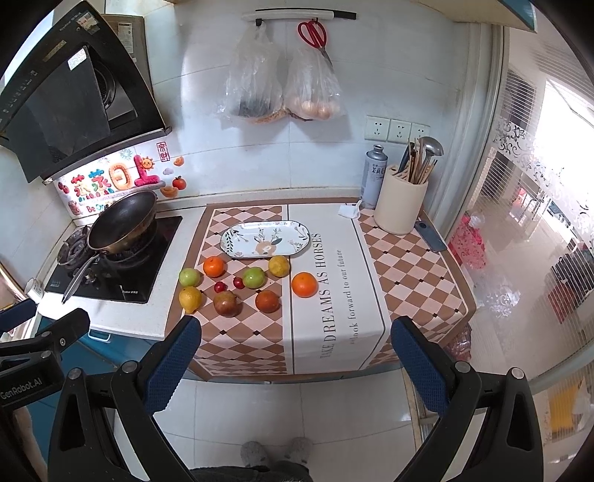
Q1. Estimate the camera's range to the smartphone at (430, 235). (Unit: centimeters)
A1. ~72.9 cm

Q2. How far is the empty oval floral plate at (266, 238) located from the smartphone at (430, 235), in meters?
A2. ~0.585 m

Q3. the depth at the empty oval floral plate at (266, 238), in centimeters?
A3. ~72.3 cm

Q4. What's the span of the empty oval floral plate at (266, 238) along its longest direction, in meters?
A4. ~0.287 m

